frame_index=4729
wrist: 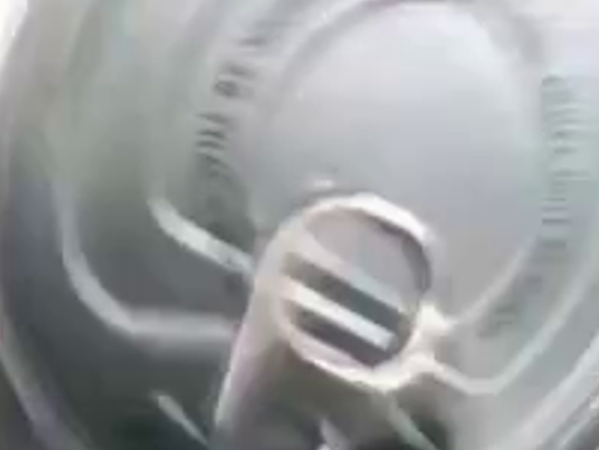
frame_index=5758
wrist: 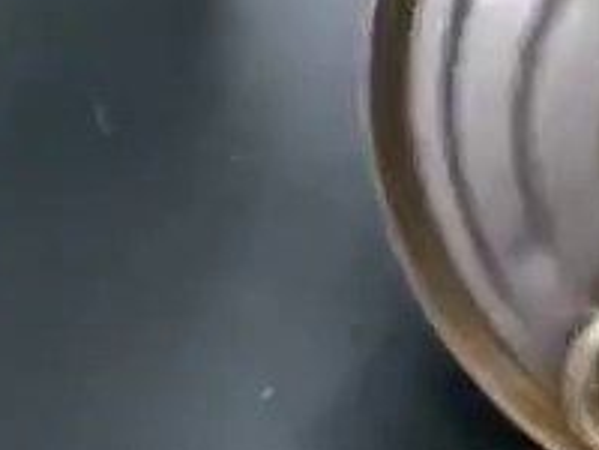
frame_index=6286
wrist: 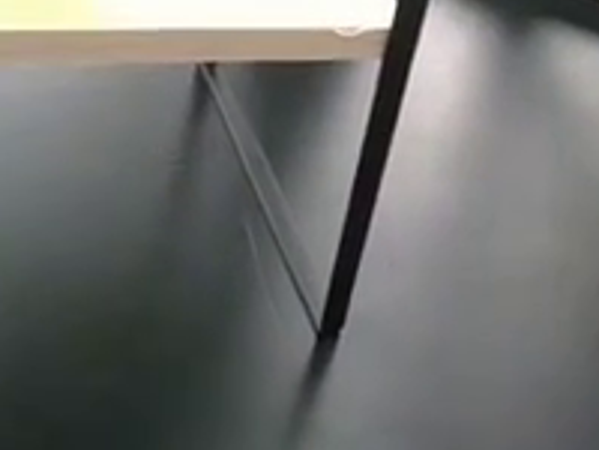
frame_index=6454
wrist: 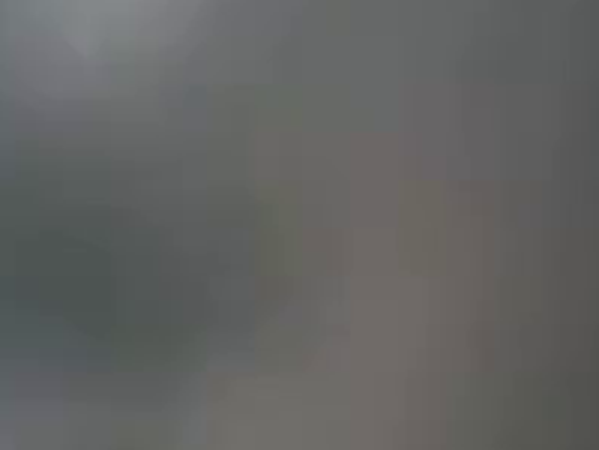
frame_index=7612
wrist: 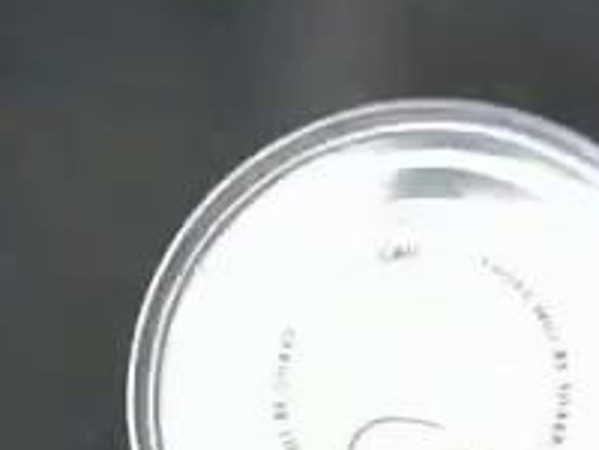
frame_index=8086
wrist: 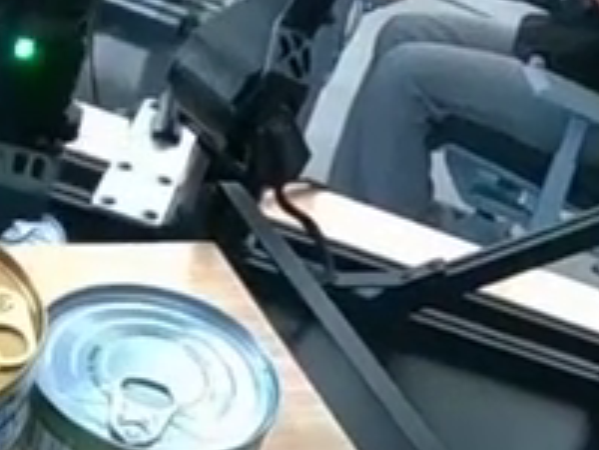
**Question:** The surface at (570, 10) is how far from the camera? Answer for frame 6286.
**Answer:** 66.0 cm

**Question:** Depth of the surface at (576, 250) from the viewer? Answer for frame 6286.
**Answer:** 48.0 cm

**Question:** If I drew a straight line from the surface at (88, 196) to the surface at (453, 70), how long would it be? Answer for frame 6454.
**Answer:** 7.7 cm

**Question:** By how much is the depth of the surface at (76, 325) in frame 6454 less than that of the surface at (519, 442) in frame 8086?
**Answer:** 47.2 cm

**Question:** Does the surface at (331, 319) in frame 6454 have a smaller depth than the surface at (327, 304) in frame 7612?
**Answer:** No

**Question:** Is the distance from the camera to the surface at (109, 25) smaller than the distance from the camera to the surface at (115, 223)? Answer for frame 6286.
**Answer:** Yes

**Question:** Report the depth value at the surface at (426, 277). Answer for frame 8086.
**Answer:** 70.1 cm

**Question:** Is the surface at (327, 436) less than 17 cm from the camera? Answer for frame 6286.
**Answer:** No

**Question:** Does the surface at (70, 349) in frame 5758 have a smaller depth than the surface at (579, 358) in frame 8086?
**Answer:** Yes

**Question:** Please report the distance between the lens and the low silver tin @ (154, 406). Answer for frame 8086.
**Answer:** 31.4 cm

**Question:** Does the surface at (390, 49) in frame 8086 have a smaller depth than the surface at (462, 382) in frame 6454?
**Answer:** No

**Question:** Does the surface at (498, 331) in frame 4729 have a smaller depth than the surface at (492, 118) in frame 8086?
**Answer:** Yes

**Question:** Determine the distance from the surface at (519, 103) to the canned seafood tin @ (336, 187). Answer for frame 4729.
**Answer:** 2.3 cm

